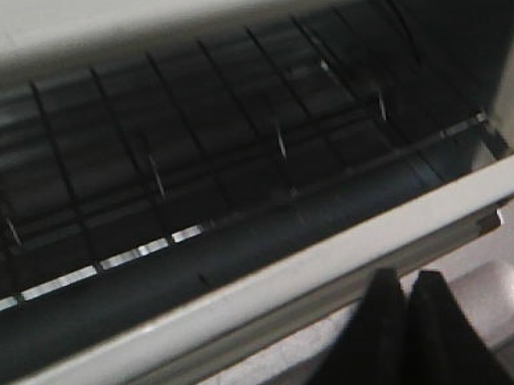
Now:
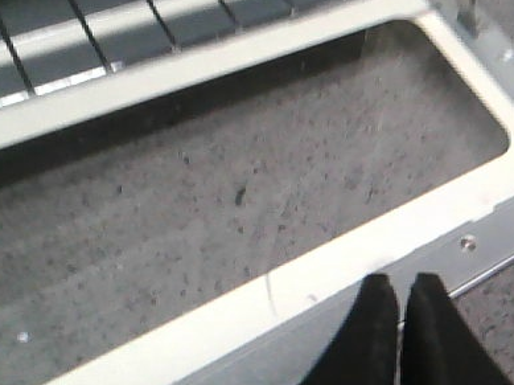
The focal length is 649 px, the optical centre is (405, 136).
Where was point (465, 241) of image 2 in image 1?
out of view
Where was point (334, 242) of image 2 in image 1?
out of view
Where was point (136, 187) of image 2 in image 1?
out of view
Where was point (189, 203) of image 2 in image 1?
out of view
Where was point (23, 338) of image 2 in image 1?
out of view
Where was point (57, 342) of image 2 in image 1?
out of view
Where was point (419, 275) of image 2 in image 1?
on the gripper
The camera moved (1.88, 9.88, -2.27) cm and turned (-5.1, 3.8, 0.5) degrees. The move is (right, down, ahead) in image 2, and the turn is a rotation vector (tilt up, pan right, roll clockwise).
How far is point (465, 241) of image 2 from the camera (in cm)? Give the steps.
Match in image 1: out of view, so can't triangulate
Depth by eye ≈ 24.4 cm
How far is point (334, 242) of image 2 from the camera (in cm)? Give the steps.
Match in image 1: out of view, so can't triangulate
Depth by eye ≈ 24.0 cm
